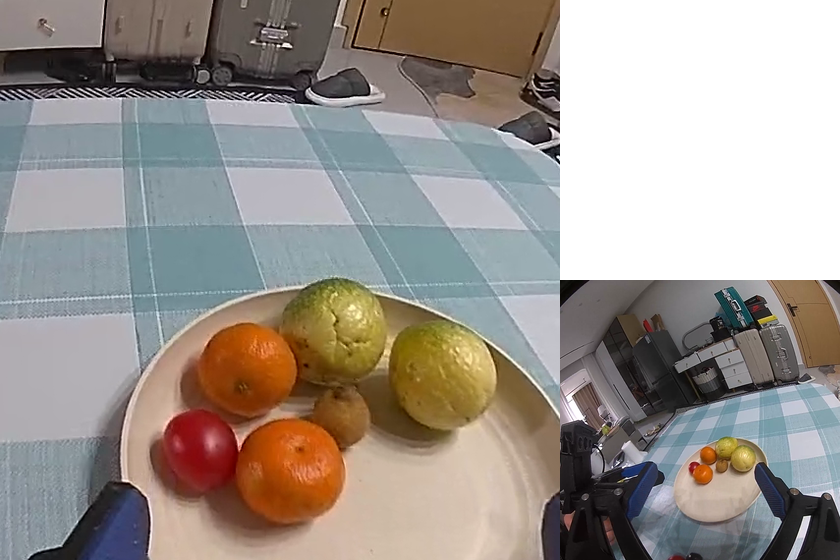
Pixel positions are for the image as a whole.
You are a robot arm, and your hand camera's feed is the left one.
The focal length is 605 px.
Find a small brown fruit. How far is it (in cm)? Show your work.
Location: (343, 414)
Endpoints: (321, 394), (365, 434)
Size in pixels = √((365 − 321)² + (434 − 394)²) = 59 px
True size ≈ 2.8 cm
Depth = focal length × true size / size in pixels = 605 × 2.8 / 59 = 28.7 cm
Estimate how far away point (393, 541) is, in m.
0.256
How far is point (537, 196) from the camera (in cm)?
55.3
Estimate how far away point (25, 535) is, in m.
0.213
